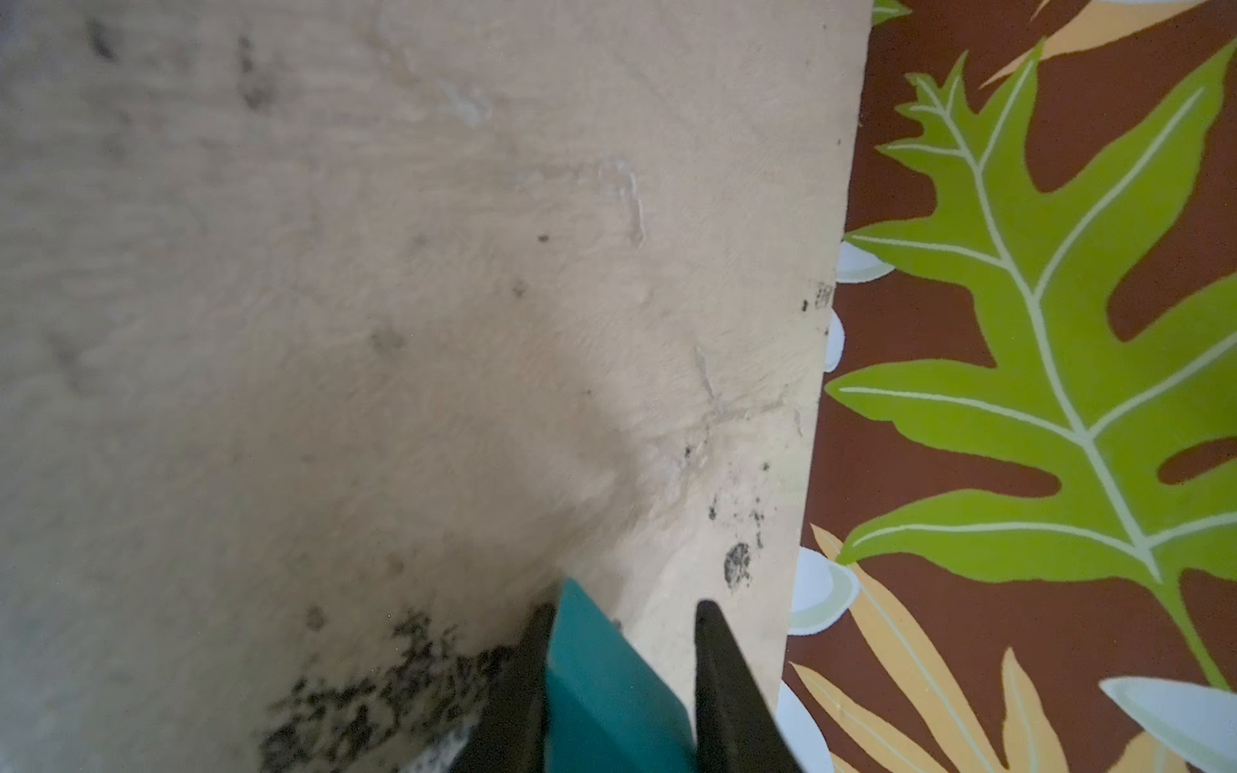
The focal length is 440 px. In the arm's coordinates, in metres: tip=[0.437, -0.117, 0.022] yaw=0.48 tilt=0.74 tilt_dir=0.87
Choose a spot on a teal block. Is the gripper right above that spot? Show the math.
Teal block: pixel (603, 696)
Where the gripper would land: (603, 624)
Offset right in the picture: about -0.013 m
Offset up in the picture: about 0.003 m
Picture right, in the arm's axes = (cos(yaw), sin(yaw)) = (cos(0.48), sin(0.48)) = (0.887, 0.462)
Picture up, in the arm's axes = (-sin(yaw), cos(yaw)) = (-0.462, 0.887)
Move = offset right * picture right + offset up * picture up = -0.013 * (0.887, 0.462) + 0.003 * (-0.462, 0.887) = (-0.013, -0.003) m
Target = tip + move = (0.437, -0.117) + (-0.013, -0.003) = (0.424, -0.120) m
Length of the move = sqrt((-0.013)^2 + (-0.003)^2) = 0.013 m
Lined up (within 0.02 m)? 0.013 < 0.02, so yes
